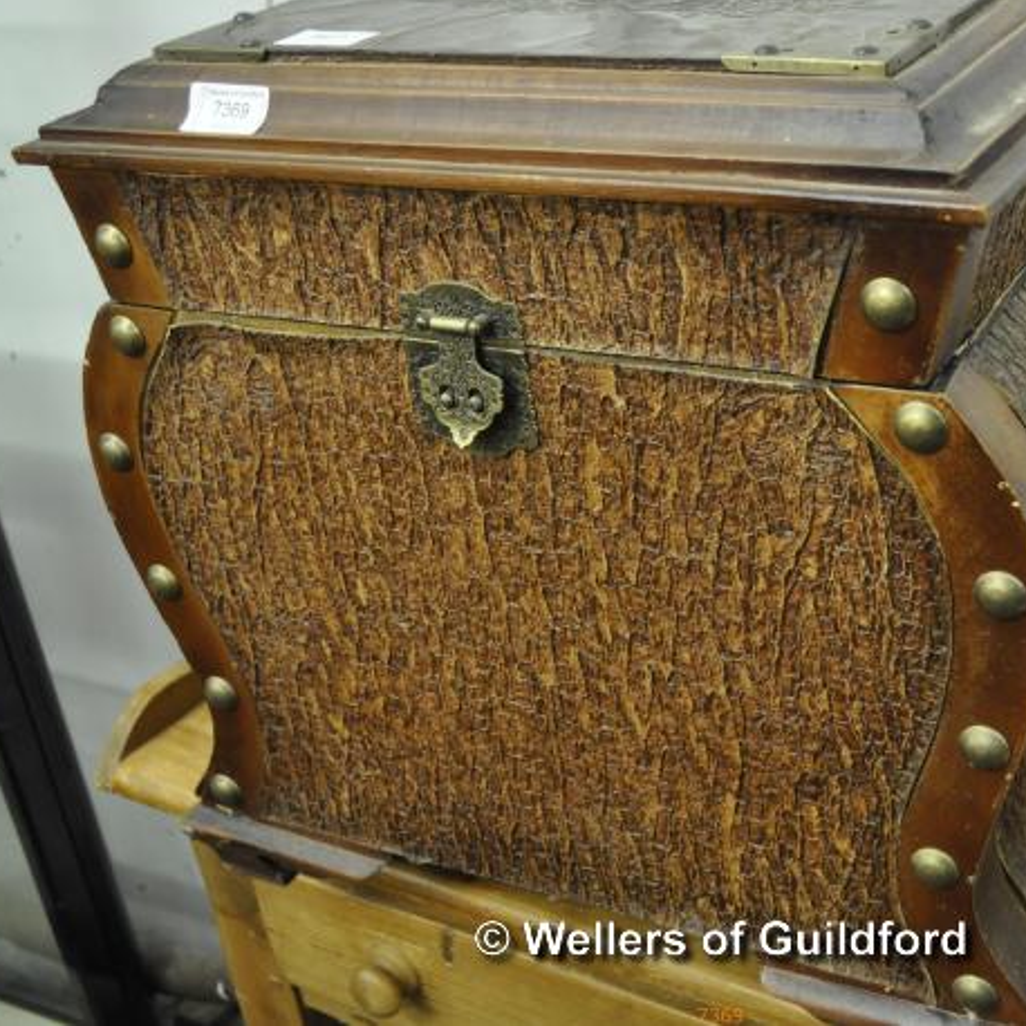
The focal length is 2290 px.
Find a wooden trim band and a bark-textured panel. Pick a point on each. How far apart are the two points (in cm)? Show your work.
Wooden trim band: at (155, 543), depth: about 113.5 cm
Bark-textured panel: at (567, 621), depth: about 105.5 cm
Gap across the image: about 21.2 cm
Depth gap = 113.5 - 105.5 = 8.0 cm
Distance = sqrt(gap across the image^2 + depth gap^2) = sqrt(21.2^2 + 8.0^2) = 22.7 cm
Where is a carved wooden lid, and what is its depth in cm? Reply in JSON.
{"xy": [664, 66], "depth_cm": 96.2}
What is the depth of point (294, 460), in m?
1.080
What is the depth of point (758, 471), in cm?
97.5
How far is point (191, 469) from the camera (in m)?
1.108
